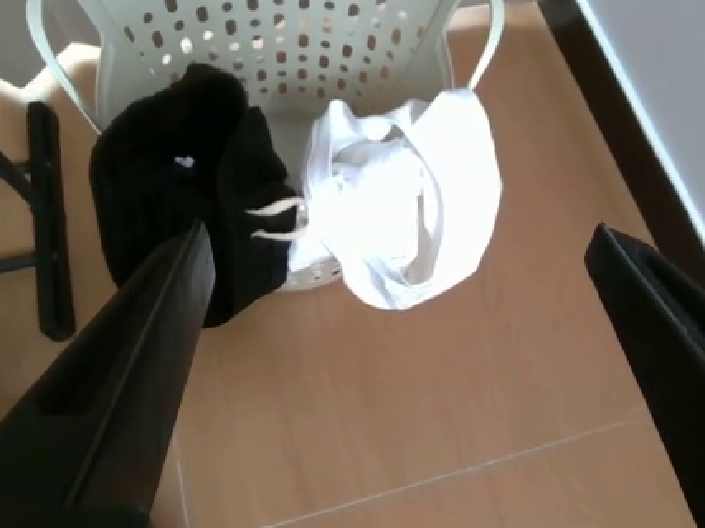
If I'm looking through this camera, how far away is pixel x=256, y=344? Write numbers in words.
Seven hundred eighty-nine millimetres
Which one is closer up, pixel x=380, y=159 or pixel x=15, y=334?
Pixel x=380, y=159
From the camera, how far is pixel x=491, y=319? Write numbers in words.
Eight hundred thirty-two millimetres
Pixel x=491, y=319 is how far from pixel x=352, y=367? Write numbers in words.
Two hundred thirty-one millimetres
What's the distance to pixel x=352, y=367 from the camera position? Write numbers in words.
Seven hundred eighty-seven millimetres
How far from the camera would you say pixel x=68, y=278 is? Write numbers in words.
Seven hundred ninety-nine millimetres
